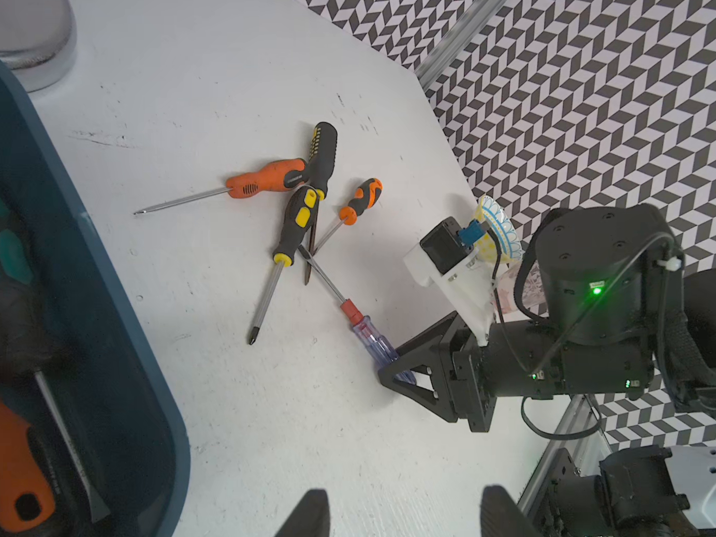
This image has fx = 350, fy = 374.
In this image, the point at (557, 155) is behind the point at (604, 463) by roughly 0.310m.
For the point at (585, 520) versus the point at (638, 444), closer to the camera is the point at (585, 520).
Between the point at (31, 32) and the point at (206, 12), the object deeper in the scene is the point at (206, 12).
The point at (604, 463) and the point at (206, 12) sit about 0.638m from each other.
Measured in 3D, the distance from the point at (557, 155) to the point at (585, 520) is 0.581m.
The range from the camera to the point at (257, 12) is 0.478m.
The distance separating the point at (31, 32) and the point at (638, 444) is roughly 0.930m.
